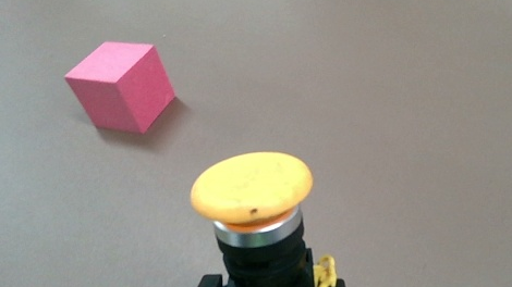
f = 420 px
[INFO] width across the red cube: 8.3 centimetres
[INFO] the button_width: 3.7 centimetres
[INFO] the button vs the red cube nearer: the button
